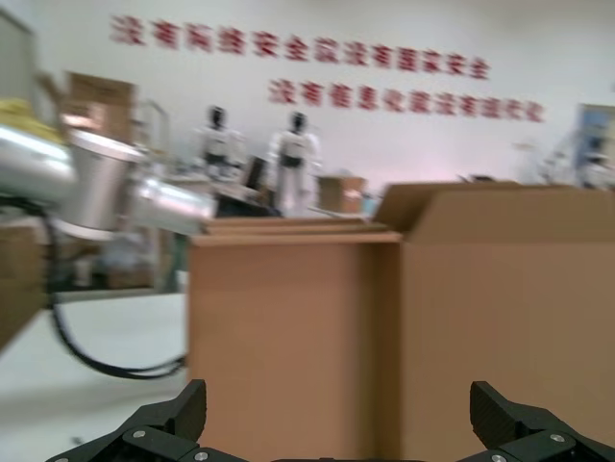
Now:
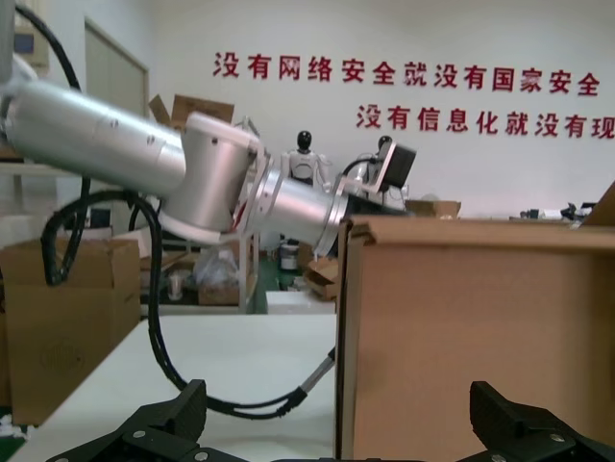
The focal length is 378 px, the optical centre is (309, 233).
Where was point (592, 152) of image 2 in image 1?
[481, 129]
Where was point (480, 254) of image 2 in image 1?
[281, 247]
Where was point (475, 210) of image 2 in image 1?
[384, 183]
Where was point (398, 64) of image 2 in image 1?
[310, 39]
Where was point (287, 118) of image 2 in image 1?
[200, 91]
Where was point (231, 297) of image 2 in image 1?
[142, 279]
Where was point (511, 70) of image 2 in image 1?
[414, 51]
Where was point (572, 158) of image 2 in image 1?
[465, 134]
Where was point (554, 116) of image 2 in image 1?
[451, 96]
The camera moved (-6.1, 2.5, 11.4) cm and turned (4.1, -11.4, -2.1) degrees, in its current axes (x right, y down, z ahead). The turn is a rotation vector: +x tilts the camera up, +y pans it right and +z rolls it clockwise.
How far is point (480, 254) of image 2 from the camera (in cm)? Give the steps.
Same point in image 1: (281, 247)
Lens distortion: small
With the camera's turn undone = (281, 247) rotated by (-4.1, 11.4, 2.1) degrees = (356, 275)
Shift in x = 356 - 480 = -124 px
Pixels from centre = 356 - 309 = 47 px
Depth = (focal length * move right - pixels from centre * move ahead) / shift = (378 * (-6.1) - 47 * 11.4) / (-124) = (-2305.8 - 535.8) / (-124) = -2841.6 / (-124) = 22.9 cm
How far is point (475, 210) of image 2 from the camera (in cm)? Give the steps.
Same point in image 1: (384, 183)
Lens distortion: small
With the camera's turn undone = (384, 183) rotated by (-4.1, 11.4, 2.1) degrees = (467, 212)
Shift in x = 467 - 475 = -8 px, too small to triangulate
Estimated depth ≈ 457.3 cm
